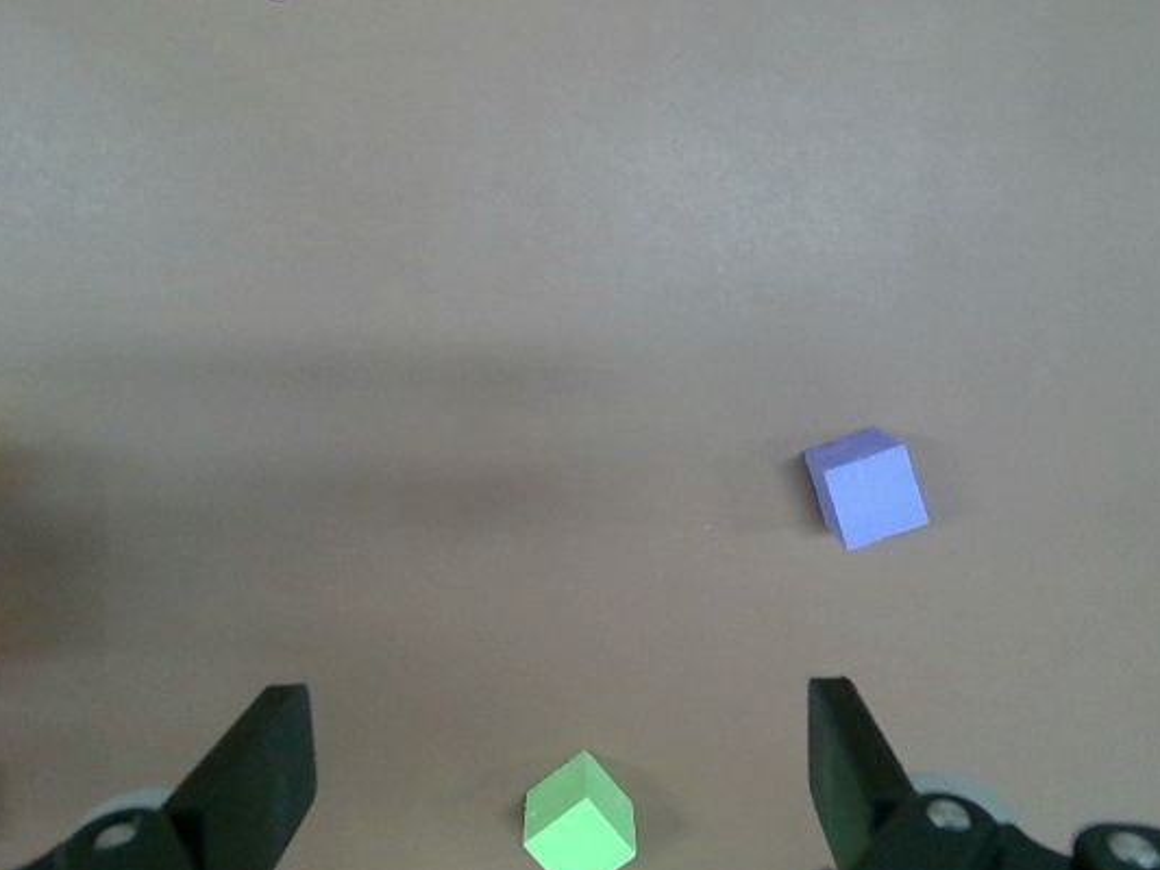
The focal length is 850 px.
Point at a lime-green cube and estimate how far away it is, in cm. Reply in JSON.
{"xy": [577, 825], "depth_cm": 60.0}
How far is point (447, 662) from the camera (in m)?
0.641
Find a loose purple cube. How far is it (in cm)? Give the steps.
Location: (865, 488)
Endpoints: (850, 436), (883, 537)
Size in pixels = √((883 - 850)² + (537 - 436)²) = 106 px
True size ≈ 7.4 cm
Depth = focal length × true size / size in pixels = 850 × 7.4 / 106 = 59.3 cm
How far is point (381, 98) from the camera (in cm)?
57.9
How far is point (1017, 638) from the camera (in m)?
0.645
